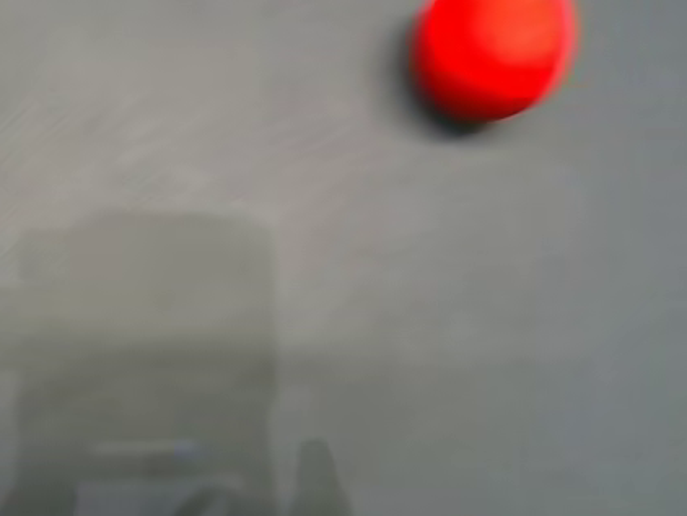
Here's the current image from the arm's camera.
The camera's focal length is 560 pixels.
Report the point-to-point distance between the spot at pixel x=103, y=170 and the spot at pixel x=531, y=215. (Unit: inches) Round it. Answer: 4
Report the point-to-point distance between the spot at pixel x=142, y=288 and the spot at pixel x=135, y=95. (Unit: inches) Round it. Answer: 2
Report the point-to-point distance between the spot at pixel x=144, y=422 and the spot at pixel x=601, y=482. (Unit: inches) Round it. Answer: 4
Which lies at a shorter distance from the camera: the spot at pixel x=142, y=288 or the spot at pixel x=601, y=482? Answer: spot at pixel x=142, y=288
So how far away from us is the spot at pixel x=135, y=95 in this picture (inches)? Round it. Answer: 5
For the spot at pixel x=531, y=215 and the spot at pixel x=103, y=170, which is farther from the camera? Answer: spot at pixel x=531, y=215
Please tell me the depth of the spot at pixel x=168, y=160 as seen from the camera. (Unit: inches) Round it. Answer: 5
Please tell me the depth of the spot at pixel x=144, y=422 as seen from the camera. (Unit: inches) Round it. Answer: 5
